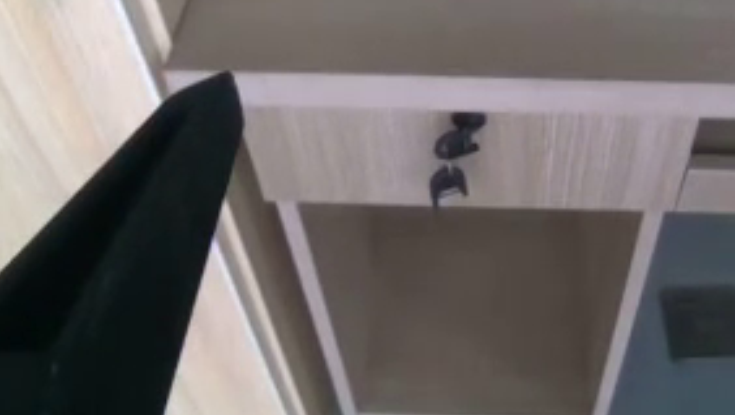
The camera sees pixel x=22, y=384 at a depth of 3.3 in.
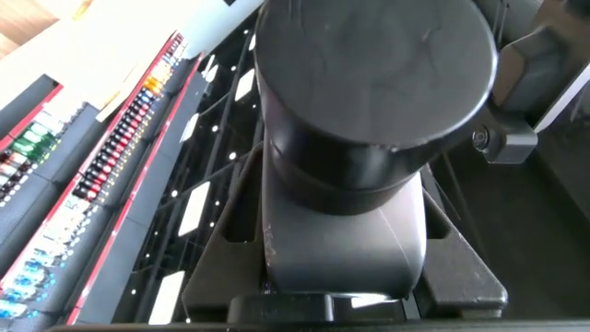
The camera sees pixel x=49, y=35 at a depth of 23.8 in.
